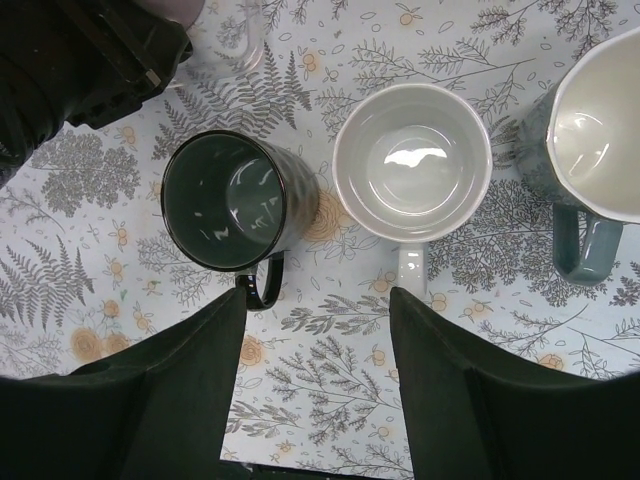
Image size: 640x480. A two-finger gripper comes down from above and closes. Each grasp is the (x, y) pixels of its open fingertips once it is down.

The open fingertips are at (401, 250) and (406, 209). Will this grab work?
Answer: Yes

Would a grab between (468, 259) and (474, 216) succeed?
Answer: No

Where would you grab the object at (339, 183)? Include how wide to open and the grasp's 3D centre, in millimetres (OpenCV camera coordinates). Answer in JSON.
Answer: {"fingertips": [[345, 222], [383, 190]], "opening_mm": 32, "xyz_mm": [28, -24, 256]}

